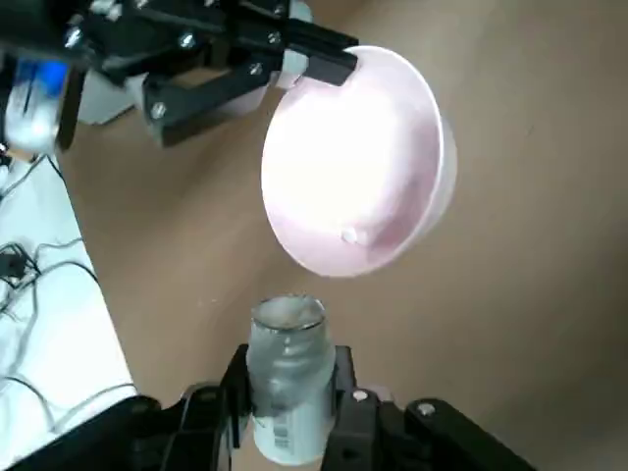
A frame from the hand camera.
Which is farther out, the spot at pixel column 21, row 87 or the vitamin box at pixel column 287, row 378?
the spot at pixel column 21, row 87
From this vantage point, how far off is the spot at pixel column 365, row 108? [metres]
0.254 m
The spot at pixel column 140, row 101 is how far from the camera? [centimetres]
18.7 cm
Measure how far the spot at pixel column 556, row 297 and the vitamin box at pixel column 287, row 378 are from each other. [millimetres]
343 mm
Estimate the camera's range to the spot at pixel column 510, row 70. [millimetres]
436 mm
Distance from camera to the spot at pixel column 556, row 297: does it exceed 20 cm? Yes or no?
yes
